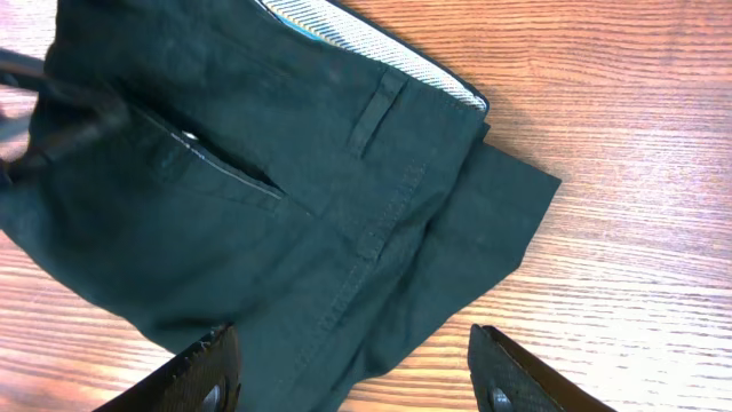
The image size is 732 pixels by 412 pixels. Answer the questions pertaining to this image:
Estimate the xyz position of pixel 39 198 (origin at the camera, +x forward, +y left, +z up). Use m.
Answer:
(0.243, 0.214, 0.004)

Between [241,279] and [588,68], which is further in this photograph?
[241,279]

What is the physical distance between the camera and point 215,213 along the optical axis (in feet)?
0.83

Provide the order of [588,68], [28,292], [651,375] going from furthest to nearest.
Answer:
[28,292]
[651,375]
[588,68]

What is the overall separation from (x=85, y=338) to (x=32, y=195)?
0.449ft

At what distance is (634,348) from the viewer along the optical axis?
0.24 m

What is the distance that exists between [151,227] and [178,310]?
2.49 inches

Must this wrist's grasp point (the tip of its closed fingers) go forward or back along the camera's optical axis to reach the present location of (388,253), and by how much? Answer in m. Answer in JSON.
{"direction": "forward", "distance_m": 0.142}

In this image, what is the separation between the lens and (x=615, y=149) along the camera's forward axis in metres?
0.22

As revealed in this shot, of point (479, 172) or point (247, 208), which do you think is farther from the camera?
point (247, 208)

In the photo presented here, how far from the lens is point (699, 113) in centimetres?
20.8

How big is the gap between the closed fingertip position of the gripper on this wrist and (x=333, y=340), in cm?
16.9

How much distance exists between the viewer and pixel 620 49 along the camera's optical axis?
0.686 ft

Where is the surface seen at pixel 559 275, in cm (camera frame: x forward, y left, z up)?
(23.7, -12.7, -4.5)

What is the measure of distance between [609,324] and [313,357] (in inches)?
7.67

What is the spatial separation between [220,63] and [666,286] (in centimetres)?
31.5

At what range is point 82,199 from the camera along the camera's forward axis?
0.810 feet

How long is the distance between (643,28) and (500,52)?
7.7 cm

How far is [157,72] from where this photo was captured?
243 mm

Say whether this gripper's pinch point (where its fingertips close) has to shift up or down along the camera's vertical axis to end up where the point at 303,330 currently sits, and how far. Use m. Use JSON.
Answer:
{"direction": "down", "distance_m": 0.051}

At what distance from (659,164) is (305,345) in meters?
0.25

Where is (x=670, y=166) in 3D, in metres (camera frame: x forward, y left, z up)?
(0.215, -0.181, 0.023)

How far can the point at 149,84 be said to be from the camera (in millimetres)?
245

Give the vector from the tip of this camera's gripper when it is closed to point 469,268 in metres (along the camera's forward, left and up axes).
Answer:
(0.137, -0.067, -0.005)

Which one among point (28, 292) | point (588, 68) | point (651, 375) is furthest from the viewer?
point (28, 292)

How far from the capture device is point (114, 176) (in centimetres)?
24.7

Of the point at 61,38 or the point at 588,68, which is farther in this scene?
the point at 61,38
